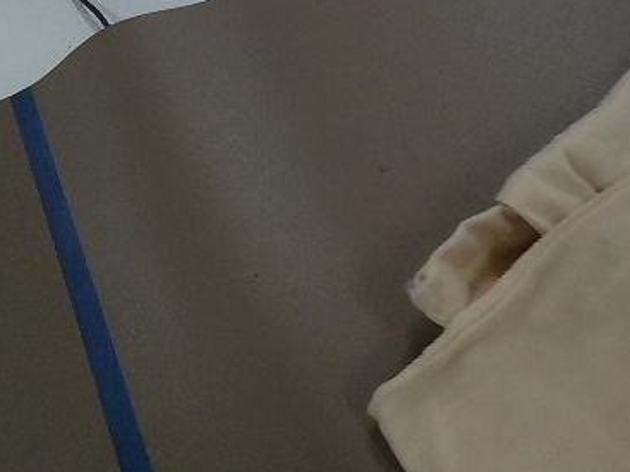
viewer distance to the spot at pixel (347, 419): 26.5cm.
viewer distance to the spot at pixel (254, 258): 29.7cm.
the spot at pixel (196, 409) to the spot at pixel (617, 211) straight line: 15.9cm.
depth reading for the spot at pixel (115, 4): 51.6cm.
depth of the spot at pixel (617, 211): 26.8cm.
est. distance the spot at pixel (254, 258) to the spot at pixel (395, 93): 8.6cm.
